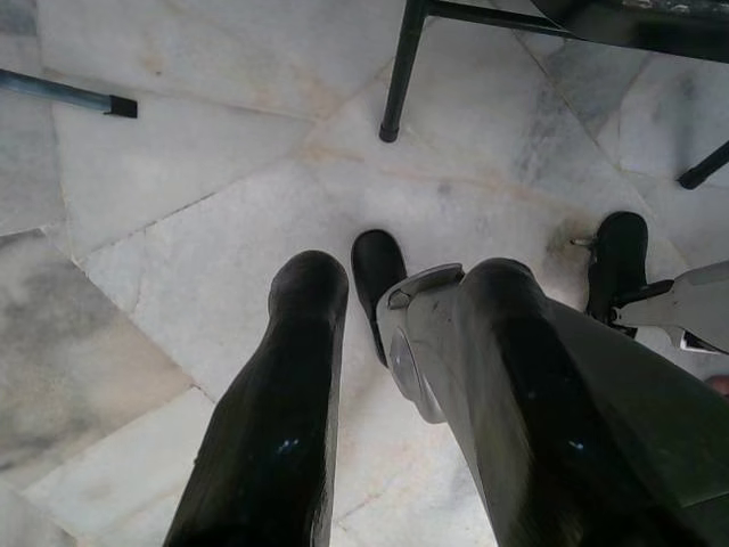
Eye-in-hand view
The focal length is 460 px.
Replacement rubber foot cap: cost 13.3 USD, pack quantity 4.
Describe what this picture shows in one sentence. Two glossy black gripper fingers point down over a pale marble floor, with thin dark furniture legs near the top and grey and black equipment to the right.
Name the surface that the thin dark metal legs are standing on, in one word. Floor
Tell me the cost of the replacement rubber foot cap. The replacement rubber foot cap costs 13.3 USD.
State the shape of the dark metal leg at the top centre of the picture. It is a long, thin, straight rod.
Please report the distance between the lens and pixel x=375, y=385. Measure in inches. 23.7 inches
